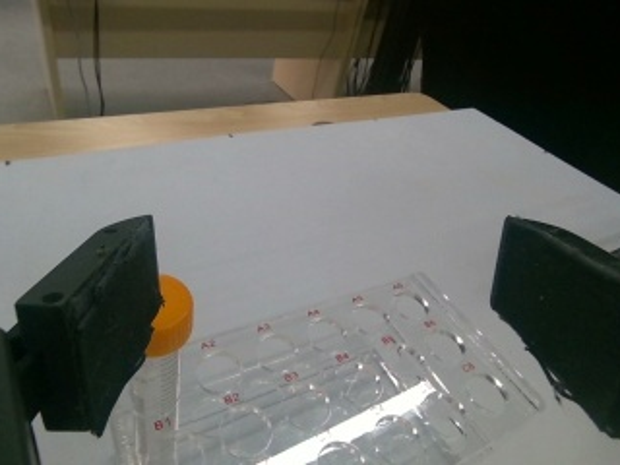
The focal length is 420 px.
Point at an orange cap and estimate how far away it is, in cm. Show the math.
Pixel: (173, 320)
Opposite edges: (166, 352), (179, 282)
Size in the image = √((179 - 166)² + (352 - 282)²) = 71 px
Real size ≈ 1.9 cm
Depth = focal length × real size / size in the image = 420 × 1.9 / 71 = 11.2 cm
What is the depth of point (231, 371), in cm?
15.7
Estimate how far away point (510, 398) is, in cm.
16.9
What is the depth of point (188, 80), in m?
2.239
